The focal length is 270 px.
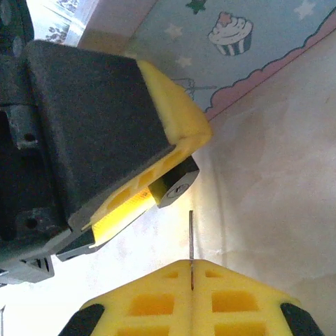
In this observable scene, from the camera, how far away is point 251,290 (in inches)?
2.70

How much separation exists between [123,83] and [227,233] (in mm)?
72

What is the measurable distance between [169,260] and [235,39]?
4.34 inches

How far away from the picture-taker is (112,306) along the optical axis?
64mm

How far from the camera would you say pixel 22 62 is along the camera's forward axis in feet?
0.324

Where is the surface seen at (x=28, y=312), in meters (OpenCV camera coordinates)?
(-0.201, 0.209, 0.409)

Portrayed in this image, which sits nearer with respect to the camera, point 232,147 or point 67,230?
point 67,230

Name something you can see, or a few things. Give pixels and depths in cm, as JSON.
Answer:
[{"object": "marbled table", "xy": [315, 181], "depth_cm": 8.6}]

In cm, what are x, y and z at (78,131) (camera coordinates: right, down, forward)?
(-2.7, -1.1, 8.5)

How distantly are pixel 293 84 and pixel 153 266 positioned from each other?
0.389ft

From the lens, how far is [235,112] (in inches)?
5.28

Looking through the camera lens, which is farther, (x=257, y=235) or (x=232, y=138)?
(x=232, y=138)

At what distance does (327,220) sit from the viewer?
7.9 cm

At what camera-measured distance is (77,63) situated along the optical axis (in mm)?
95

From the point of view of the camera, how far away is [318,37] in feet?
0.332

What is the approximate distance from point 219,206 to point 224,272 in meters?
0.048

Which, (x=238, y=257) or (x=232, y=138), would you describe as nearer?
(x=238, y=257)

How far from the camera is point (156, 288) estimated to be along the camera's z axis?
0.235 ft
